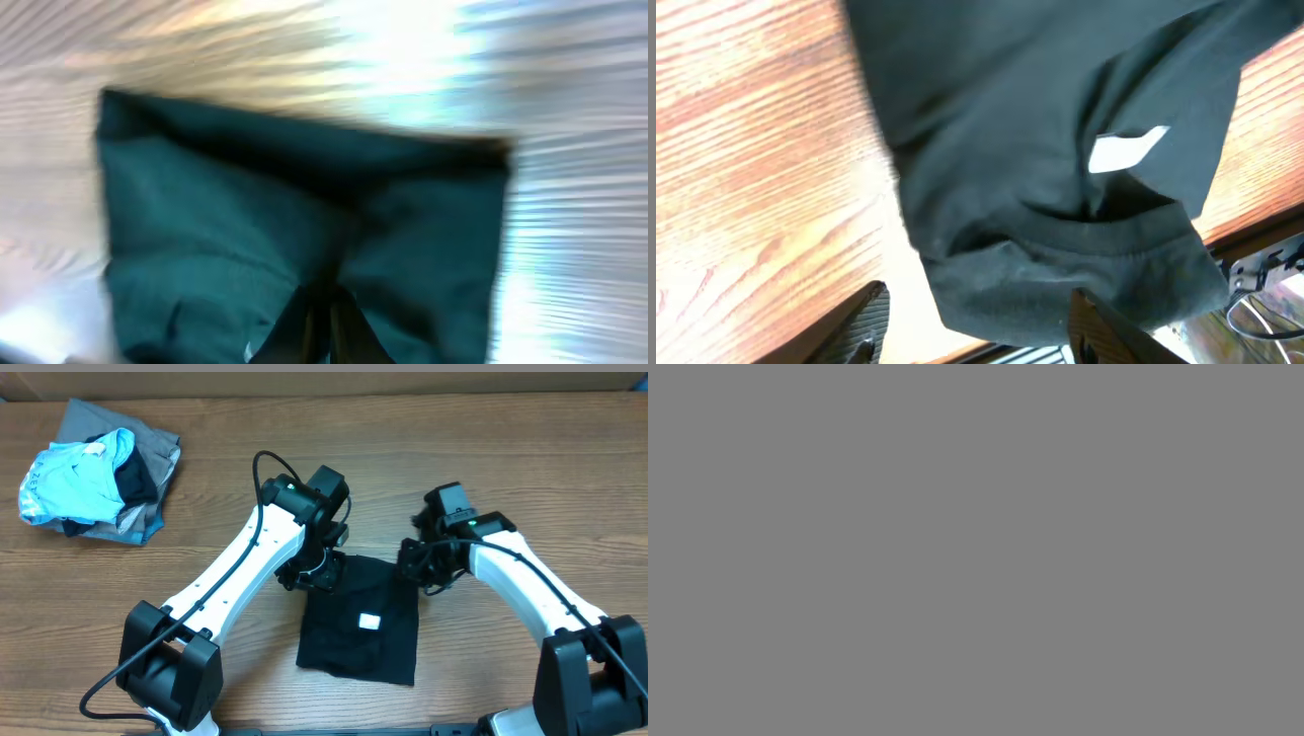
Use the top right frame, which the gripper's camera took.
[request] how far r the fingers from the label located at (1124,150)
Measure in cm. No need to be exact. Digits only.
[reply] 17
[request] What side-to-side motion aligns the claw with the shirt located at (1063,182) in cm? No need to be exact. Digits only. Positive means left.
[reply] -6
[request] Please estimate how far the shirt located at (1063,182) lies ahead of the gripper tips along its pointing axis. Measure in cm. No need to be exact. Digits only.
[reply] 13
